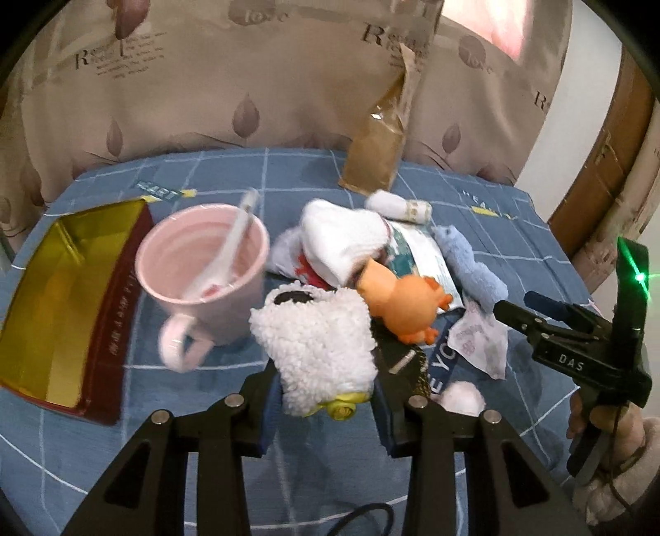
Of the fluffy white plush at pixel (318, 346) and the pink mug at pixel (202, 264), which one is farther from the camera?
The more distant is the pink mug.
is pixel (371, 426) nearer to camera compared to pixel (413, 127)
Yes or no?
yes
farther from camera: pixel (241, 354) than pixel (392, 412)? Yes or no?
yes
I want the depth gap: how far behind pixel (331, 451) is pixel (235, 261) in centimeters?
Pixel (235, 261) sits 3.8 cm further back.
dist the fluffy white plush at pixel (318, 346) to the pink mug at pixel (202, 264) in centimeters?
Looks like 15.2 cm.
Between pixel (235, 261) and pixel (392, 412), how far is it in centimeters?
That's roughly 15.9 cm.
